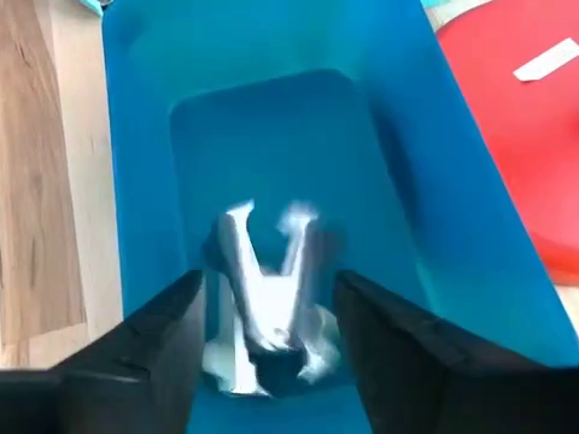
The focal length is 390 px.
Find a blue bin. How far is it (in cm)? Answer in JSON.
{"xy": [287, 101], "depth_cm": 21.8}
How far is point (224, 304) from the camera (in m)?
0.17
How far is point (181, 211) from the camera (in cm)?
20.2
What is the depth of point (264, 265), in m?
0.19
